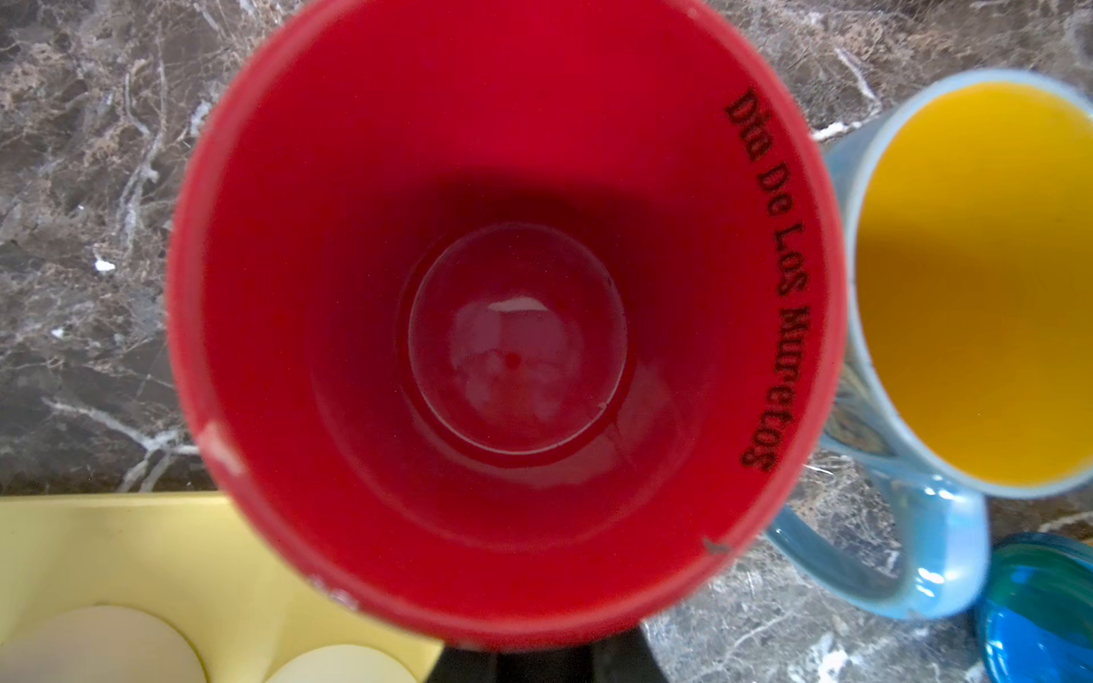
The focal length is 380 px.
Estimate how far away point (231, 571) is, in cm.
16.2
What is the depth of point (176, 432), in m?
0.164
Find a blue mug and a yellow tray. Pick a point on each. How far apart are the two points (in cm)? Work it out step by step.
Blue mug: at (962, 411), depth ≈ 10.5 cm
Yellow tray: at (161, 553), depth ≈ 15.9 cm
Gap in the image plane ≈ 28.4 cm
Depth gap = 15.9 − 10.5 = 5.4 cm
Distance = √(gap in the image plane² + depth gap²) = √(28.4² + 5.4²) = 28.9 cm
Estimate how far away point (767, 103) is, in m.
0.062
